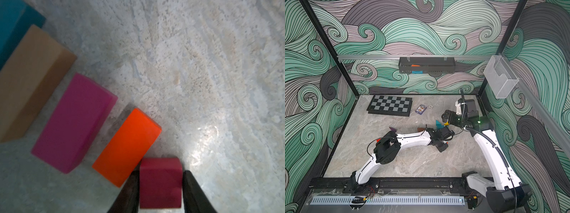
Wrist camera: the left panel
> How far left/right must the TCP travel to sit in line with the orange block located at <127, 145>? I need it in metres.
Left: 0.022 meters
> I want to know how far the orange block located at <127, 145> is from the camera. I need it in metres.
0.082 meters
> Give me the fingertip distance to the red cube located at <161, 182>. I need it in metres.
0.014 meters
